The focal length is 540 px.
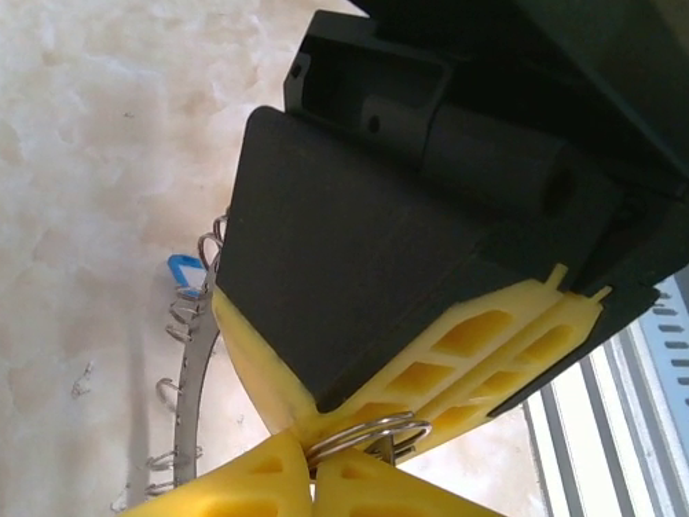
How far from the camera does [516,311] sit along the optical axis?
0.078 metres

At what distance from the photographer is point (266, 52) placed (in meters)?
0.350

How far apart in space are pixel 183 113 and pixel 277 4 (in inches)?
4.81

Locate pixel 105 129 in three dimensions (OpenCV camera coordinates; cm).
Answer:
(-13.1, -7.0, 28.9)

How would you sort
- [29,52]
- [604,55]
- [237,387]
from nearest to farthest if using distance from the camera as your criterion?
[604,55]
[237,387]
[29,52]

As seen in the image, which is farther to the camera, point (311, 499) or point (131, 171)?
point (131, 171)

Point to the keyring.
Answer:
[167,389]

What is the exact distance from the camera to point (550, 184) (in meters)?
0.070

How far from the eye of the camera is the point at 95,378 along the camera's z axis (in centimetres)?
22.8

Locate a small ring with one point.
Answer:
(365, 432)

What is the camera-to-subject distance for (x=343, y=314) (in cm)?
7.4

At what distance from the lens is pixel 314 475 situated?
0.264 feet

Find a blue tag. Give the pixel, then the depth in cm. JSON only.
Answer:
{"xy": [182, 267], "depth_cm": 26.1}

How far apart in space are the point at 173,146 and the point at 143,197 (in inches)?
1.48

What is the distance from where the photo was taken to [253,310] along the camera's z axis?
0.293ft

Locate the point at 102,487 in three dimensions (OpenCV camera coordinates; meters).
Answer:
(-0.098, 0.093, 0.210)

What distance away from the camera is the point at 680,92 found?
66mm

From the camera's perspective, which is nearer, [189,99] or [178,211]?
[178,211]

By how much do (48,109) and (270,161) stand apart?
0.821 feet

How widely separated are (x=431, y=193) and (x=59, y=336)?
21.7 centimetres
